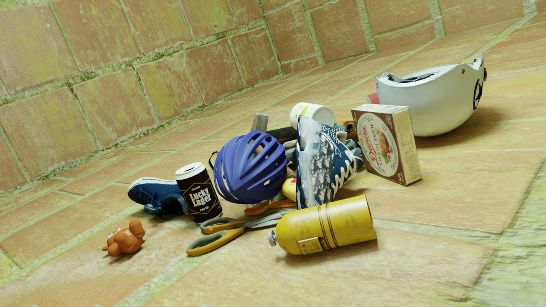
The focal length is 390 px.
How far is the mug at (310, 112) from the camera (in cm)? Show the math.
Opposite edges: (289, 117), (334, 113)
Physical size parallel to the image plane ≈ 12.3 cm
Size in the image = √((334 − 289)² + (117 − 113)²) = 45 px
Distance from the camera = focal length × physical size ÷ size in the image = 390 × 12.3 ÷ 45 = 106.6 cm
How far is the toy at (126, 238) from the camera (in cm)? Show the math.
Opposite edges: (102, 250), (142, 226)
Physical size parallel to the image plane ≈ 10.5 cm
Size in the image = √((142 − 102)² + (250 − 226)²) = 47 px
Distance from the camera = focal length × physical size ÷ size in the image = 390 × 10.5 ÷ 47 = 87.1 cm
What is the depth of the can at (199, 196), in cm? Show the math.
Opposite edges: (187, 165), (209, 219)
Physical size parallel to the image plane ≈ 13.3 cm
Size in the image = √((209 − 187)² + (219 − 165)²) = 58 px
Distance from the camera = focal length × physical size ÷ size in the image = 390 × 13.3 ÷ 58 = 89.4 cm
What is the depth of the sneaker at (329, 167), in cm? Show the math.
Opposite edges: (302, 115), (302, 208)
Physical size parallel to the image plane ≈ 18.0 cm
Size in the image = 208 − 115 = 93 px
Distance from the camera = focal length × physical size ÷ size in the image = 390 × 18.0 ÷ 93 = 75.5 cm
